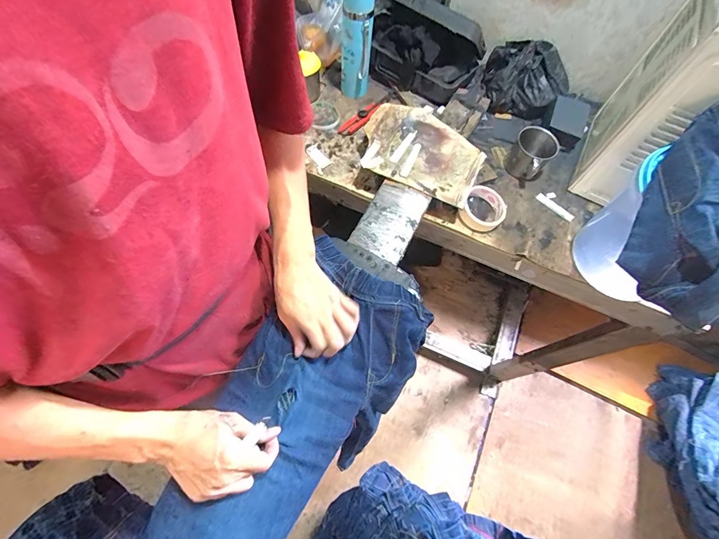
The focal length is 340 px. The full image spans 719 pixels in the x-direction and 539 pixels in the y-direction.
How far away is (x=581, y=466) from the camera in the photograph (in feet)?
4.214

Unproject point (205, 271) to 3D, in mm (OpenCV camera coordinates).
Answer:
(-146, 2, 320)

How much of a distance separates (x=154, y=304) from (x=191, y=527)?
1.051ft

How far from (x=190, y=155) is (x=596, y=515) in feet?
5.660

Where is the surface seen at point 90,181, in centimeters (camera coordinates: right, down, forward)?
(-14.9, -4.9, 18.7)

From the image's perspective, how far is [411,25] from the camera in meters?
0.730

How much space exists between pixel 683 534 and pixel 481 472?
0.739 meters

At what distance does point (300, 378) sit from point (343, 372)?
0.208 feet

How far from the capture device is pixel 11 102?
150 millimetres

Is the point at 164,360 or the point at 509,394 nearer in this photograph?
the point at 164,360

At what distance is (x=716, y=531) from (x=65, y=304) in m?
1.793

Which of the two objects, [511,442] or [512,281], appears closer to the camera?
[511,442]

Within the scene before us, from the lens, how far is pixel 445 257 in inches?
61.45

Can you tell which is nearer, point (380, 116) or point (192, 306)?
point (192, 306)

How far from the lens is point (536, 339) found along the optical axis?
1390 mm

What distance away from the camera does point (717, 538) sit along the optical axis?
108.1 cm

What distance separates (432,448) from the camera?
50.62 inches

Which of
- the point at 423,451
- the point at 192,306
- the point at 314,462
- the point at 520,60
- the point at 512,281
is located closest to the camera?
the point at 192,306

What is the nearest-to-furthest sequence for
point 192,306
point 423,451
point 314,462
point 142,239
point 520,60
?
point 142,239, point 192,306, point 314,462, point 520,60, point 423,451

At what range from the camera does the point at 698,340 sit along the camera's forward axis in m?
1.507

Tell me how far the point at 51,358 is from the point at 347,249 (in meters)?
0.391

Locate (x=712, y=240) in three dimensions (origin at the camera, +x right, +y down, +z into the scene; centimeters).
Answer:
(43.3, -3.5, 41.4)

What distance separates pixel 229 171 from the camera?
29.6 cm
